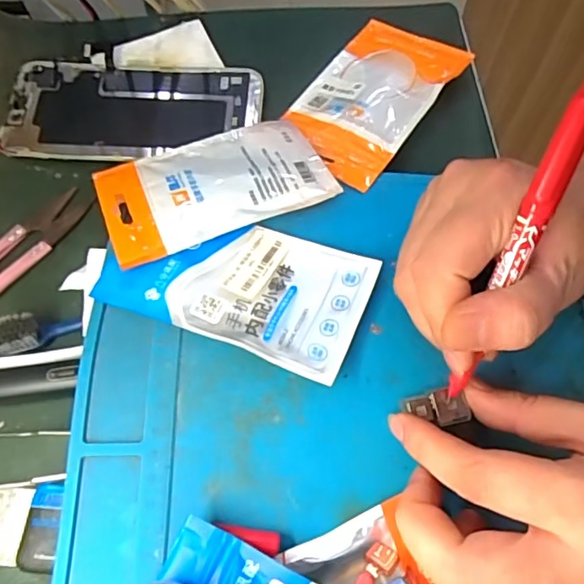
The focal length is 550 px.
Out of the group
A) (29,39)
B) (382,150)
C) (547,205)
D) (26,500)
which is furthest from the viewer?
(29,39)

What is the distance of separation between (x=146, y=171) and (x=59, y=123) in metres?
0.071

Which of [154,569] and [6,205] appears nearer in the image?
[154,569]

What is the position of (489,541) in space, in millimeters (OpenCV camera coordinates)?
(69, 88, 185)

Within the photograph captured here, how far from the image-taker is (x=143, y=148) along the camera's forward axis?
319 millimetres

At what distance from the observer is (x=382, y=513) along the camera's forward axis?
22.2 centimetres

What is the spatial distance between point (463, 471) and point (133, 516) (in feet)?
0.439

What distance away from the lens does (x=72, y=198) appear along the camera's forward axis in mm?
306

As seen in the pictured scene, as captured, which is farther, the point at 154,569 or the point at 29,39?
the point at 29,39

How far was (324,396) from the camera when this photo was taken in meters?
0.242

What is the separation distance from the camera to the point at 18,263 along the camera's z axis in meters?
0.284

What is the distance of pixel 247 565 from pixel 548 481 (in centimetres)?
11.5

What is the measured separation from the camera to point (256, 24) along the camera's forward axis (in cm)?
36.1

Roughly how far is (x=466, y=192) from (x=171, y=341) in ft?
0.464

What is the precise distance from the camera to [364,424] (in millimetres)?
239

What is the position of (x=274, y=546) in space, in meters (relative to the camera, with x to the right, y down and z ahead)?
(-0.007, 0.102, 0.216)

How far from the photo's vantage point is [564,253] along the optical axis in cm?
21.2

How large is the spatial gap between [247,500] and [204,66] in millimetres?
254

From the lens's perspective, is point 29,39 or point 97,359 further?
point 29,39

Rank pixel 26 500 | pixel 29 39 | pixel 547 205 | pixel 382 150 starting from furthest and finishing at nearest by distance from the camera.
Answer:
pixel 29 39 → pixel 382 150 → pixel 26 500 → pixel 547 205

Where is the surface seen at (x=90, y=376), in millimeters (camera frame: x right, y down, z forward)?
(-89, 38, 246)

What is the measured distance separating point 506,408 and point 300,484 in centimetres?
9.3

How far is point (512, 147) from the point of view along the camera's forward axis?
0.928 m
